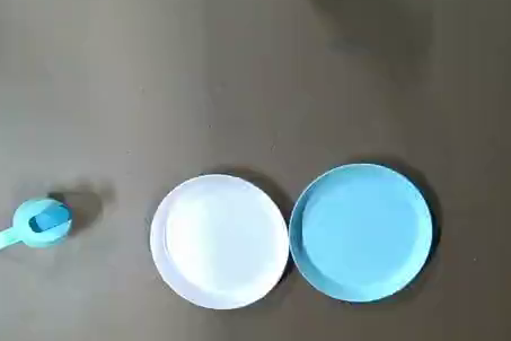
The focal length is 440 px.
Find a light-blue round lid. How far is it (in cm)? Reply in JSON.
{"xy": [360, 226], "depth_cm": 57.4}
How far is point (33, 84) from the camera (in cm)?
56.1
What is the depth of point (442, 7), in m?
0.514
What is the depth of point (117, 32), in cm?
54.1
